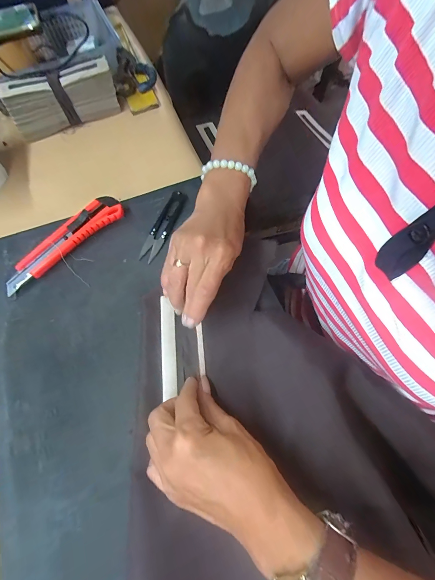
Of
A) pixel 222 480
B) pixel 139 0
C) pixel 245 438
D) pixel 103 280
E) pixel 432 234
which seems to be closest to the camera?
pixel 432 234

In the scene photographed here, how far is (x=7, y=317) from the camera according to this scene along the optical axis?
0.28m

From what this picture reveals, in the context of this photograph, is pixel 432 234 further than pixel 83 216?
No

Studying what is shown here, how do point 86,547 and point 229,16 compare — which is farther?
point 229,16

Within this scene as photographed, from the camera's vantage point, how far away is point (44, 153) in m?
0.44

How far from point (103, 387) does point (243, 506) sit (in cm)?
16.1

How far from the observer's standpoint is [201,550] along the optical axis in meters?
0.20

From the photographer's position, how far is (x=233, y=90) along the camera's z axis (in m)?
0.30

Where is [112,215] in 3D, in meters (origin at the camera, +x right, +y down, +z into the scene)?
(-0.125, -0.087, 0.322)

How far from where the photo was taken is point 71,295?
300 millimetres

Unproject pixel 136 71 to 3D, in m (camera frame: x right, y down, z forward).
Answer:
(-0.146, -0.385, 0.491)

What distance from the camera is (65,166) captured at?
47.1 cm

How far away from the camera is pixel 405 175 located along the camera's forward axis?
15.7 cm

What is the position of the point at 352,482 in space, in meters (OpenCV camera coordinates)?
(0.108, 0.156, 0.218)

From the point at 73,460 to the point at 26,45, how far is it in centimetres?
61.4

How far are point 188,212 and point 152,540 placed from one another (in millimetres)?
322

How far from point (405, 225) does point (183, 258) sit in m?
0.17

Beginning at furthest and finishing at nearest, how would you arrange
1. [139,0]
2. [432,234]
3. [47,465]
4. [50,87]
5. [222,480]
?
1. [139,0]
2. [50,87]
3. [47,465]
4. [222,480]
5. [432,234]

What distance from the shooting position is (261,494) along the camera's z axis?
166 millimetres

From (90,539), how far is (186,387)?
135 mm

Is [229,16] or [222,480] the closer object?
[222,480]

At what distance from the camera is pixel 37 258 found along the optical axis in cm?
30.0

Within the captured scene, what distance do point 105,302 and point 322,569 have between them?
0.27 metres
